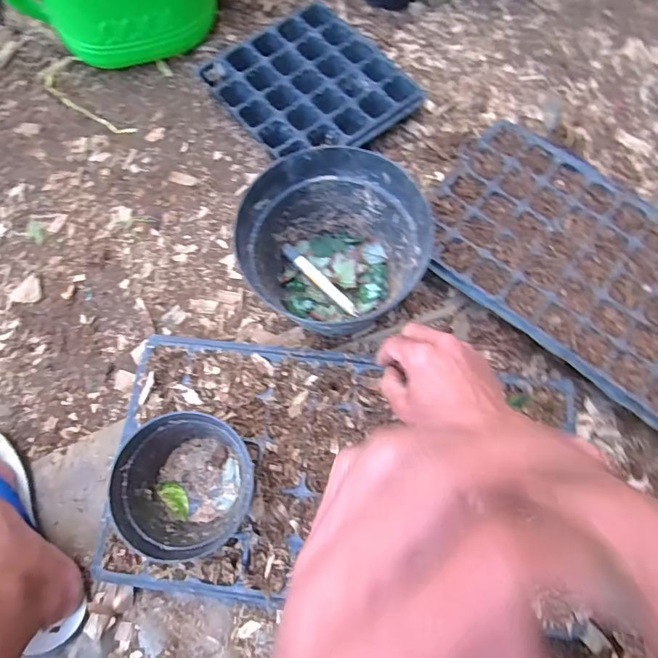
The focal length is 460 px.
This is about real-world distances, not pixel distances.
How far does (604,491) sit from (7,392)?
0.659m

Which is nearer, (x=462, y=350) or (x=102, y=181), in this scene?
(x=462, y=350)

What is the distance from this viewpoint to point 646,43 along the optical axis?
82.8 cm

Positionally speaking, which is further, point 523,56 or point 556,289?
point 523,56

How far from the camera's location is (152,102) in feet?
2.514

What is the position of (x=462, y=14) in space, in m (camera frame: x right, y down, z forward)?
(0.249, -0.586, 0.849)

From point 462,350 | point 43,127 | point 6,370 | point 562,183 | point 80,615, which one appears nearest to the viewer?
point 462,350

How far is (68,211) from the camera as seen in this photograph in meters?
0.695

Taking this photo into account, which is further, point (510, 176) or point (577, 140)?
point (577, 140)

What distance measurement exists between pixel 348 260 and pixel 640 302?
1.297 feet

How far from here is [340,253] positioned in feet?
2.123

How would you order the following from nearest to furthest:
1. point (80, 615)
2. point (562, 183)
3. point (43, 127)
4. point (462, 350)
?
point (462, 350)
point (80, 615)
point (562, 183)
point (43, 127)

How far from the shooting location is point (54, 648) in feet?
1.605

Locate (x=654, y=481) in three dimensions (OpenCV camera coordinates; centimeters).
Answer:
(41.7, 19.6, 58.4)

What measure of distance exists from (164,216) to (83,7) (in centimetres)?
31.5

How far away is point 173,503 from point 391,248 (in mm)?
411

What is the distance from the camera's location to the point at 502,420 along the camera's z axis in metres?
0.355

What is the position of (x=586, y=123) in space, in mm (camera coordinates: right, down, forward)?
(435, -348, 771)

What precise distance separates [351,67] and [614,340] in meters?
0.573

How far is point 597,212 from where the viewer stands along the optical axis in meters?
0.655

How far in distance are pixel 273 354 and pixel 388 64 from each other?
0.523 metres

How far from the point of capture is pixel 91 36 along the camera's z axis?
27.76 inches

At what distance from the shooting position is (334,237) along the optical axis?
0.656 m
